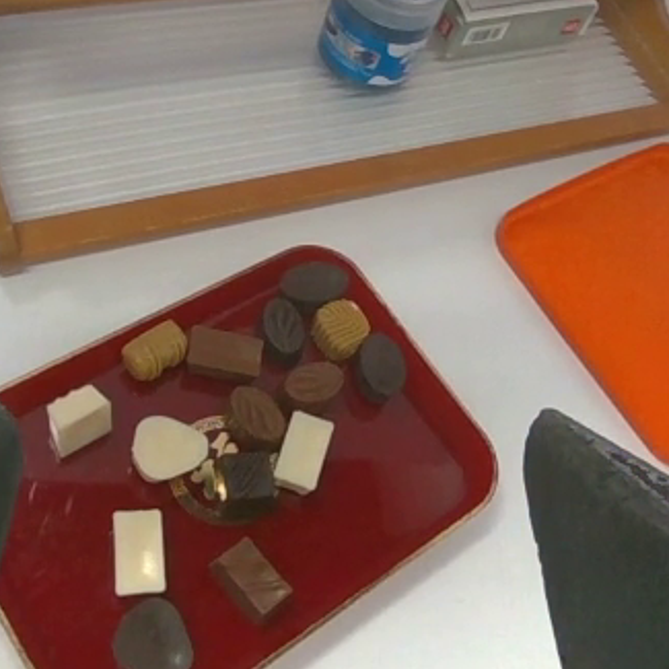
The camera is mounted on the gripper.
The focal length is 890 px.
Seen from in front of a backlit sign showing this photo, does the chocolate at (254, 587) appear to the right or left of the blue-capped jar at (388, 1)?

left

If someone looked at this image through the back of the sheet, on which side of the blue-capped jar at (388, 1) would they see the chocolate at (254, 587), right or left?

right

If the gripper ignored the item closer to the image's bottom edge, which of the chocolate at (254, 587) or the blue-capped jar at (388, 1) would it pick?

the blue-capped jar

